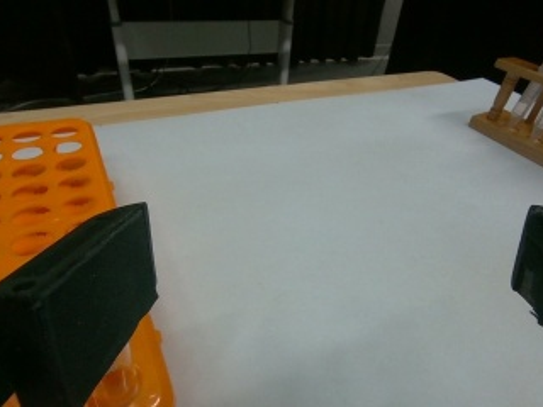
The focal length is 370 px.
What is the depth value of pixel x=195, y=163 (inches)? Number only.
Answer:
13.4
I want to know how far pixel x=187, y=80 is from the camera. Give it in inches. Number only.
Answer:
80.9
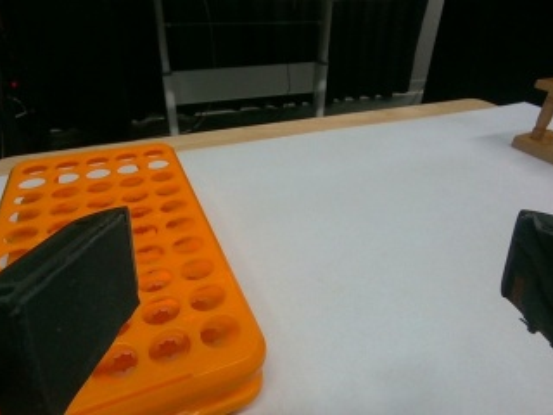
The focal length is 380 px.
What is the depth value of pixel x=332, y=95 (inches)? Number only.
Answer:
97.7
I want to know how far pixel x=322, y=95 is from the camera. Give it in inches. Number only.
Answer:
75.1
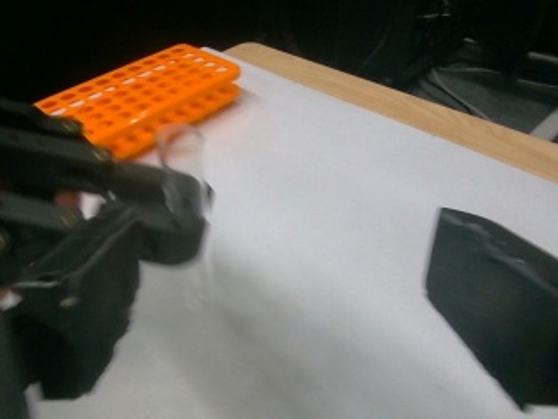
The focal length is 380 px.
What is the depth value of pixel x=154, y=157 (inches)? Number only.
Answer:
15.8
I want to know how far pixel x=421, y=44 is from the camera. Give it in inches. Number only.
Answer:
65.4
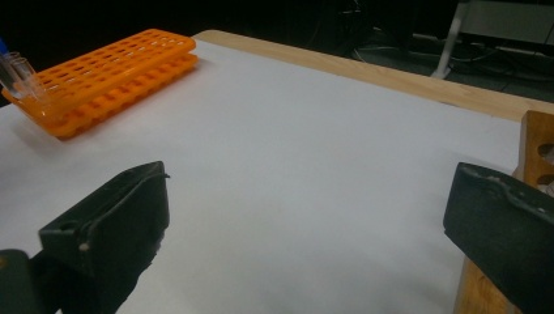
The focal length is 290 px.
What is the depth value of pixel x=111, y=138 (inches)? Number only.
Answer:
14.0
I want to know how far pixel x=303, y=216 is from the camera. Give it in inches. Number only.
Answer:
9.8
